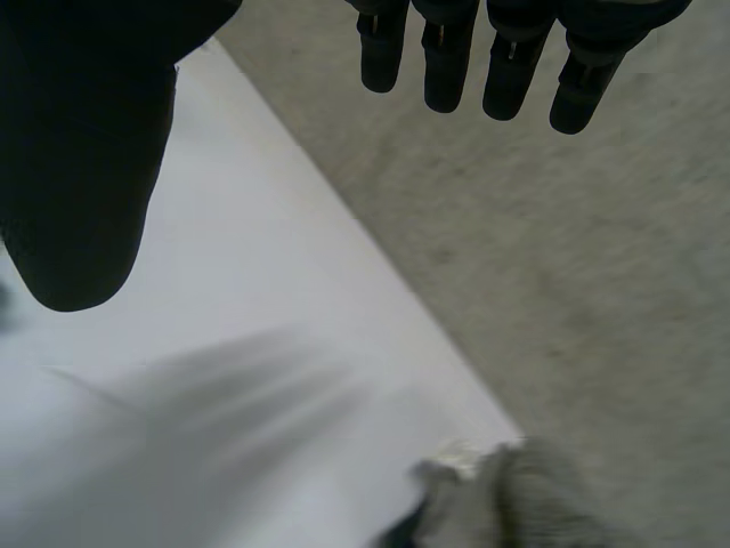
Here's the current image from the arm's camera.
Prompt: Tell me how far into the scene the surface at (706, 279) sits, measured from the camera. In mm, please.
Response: 527 mm.

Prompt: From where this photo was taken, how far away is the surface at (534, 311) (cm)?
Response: 61.3 cm.

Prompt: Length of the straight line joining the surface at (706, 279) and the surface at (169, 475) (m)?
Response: 0.597 m.

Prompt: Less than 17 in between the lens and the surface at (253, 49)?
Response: Nope.

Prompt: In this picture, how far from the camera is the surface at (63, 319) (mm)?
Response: 233 mm.

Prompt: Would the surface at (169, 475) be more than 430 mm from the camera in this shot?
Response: Nope.

